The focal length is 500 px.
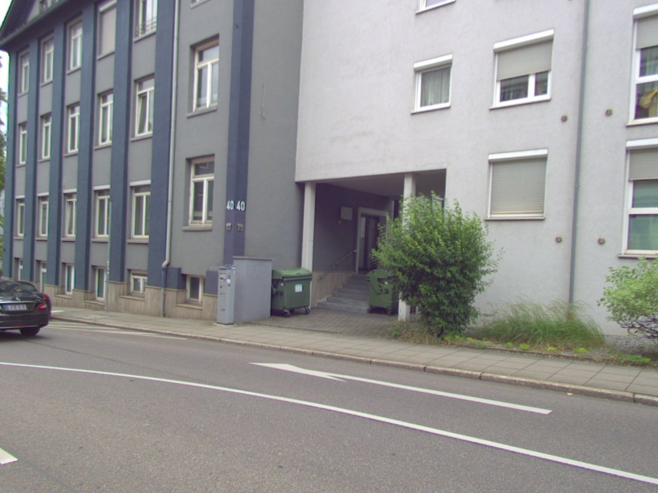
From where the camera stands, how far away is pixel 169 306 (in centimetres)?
1674

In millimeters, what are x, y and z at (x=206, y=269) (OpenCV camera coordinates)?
(-3924, 721, 15875)

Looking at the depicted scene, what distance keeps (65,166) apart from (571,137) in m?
20.9

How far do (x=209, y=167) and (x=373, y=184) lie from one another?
19.9 feet

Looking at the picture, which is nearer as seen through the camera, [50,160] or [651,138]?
[651,138]

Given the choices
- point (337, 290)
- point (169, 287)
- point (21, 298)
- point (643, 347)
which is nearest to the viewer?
point (643, 347)

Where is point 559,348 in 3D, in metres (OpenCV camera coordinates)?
(4.23, 1.83, 9.35)

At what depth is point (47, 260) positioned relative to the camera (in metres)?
23.5

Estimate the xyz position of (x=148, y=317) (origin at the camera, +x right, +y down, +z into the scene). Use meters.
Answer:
(-6.38, 2.45, 17.39)

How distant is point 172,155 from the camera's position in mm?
17212

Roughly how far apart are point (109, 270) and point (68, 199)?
588 centimetres

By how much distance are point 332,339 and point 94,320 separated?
9.87 m

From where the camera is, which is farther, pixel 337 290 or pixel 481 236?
pixel 337 290

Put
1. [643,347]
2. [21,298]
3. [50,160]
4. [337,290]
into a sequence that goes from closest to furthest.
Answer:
[643,347], [21,298], [337,290], [50,160]

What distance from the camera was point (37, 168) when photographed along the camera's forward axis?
24.7 m

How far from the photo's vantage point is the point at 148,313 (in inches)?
690

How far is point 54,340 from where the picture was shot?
11.6 meters

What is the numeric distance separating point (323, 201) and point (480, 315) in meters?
8.78

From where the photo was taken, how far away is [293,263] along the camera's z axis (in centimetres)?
1710

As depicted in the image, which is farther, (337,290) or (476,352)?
(337,290)

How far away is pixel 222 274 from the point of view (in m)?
14.2

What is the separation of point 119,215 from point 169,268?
3898mm

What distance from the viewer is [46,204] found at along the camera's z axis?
79.7ft
